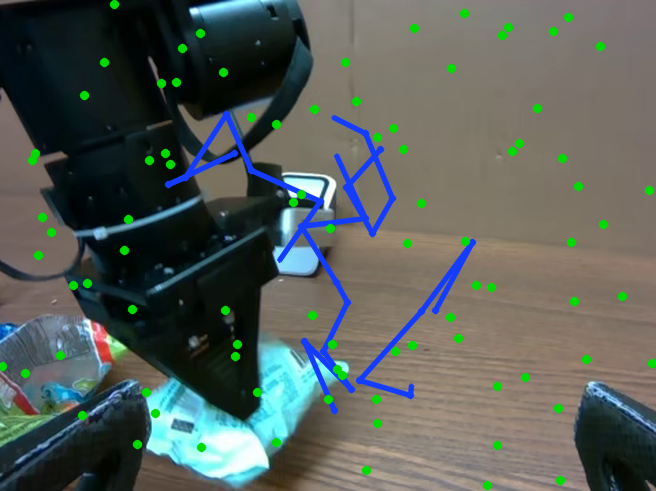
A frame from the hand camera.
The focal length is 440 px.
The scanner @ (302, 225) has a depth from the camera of 10.0 in.
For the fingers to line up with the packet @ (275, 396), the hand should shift 1.9 in left.
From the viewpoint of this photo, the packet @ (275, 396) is 9.8 in away.
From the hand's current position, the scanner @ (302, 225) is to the left.
